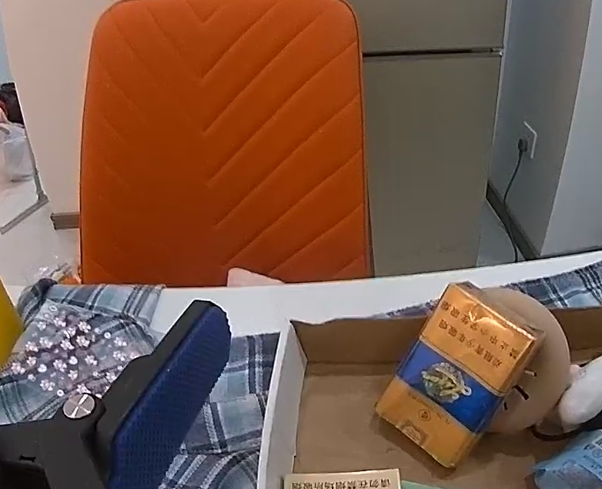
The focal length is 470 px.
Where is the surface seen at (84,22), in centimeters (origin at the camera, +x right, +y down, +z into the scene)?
(-71.6, -63.0, 124.9)

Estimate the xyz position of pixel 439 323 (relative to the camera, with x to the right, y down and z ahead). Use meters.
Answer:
(0.066, 0.040, 0.221)

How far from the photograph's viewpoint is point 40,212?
1.817m

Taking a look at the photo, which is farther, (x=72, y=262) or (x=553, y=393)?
(x=72, y=262)

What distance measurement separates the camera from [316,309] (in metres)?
0.336

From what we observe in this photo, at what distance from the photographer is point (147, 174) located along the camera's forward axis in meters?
0.546

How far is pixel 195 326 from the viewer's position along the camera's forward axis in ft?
0.354

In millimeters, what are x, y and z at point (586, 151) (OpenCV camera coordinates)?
(735, -230, 1049)

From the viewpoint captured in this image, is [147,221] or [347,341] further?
[147,221]

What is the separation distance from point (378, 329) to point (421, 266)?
956mm

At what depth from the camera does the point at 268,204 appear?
1.703 ft

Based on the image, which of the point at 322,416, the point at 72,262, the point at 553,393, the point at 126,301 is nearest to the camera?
the point at 553,393

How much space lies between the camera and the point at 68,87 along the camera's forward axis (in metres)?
1.383

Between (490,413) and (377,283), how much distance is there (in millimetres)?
157

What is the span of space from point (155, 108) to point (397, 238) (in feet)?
2.436

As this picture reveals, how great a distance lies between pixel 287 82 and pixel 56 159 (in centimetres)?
142.6

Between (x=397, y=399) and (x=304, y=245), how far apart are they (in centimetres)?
29.6

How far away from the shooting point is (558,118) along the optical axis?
1058 millimetres

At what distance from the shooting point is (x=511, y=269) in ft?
1.136

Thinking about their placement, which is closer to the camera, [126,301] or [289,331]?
[289,331]

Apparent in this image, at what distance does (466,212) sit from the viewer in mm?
1080

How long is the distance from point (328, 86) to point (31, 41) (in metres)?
1.342

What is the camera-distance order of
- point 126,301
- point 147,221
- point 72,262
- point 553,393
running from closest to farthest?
1. point 553,393
2. point 126,301
3. point 147,221
4. point 72,262
